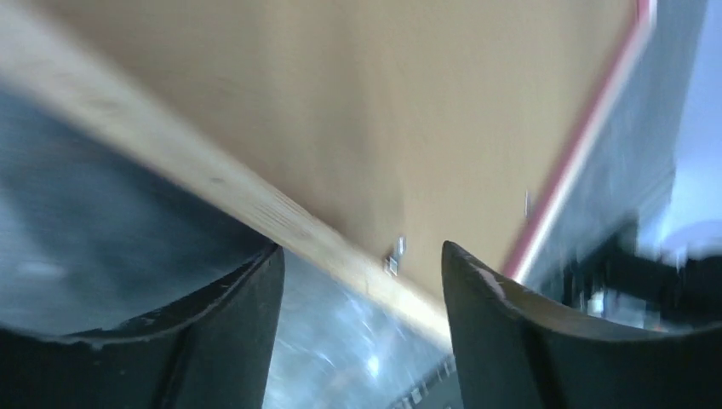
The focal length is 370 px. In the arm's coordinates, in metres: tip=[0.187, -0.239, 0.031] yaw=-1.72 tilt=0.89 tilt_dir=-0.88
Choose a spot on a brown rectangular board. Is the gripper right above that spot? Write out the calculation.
Brown rectangular board: pixel (394, 106)
Spot straight below the gripper: (330, 237)
Gap right in the image ~ 0.038 m
Gap up in the image ~ 0.056 m
Image right, in the arm's axes = (cos(yaw), sin(yaw)) = (cos(-1.72), sin(-1.72)) = (-0.149, -0.989)
Image up, in the arm's axes = (-sin(yaw), cos(yaw)) = (0.989, -0.149)
Move = gap right * image right + gap up * image up = 0.038 * (-0.149, -0.989) + 0.056 * (0.989, -0.149) = (0.050, -0.046) m
New position = tip + move = (0.187, -0.239) + (0.050, -0.046) = (0.237, -0.285) m
Distance to move = sqrt(0.050**2 + (-0.046)**2) = 0.068 m
Lined up (within 0.02 m)? 0.068 >= 0.02, so no
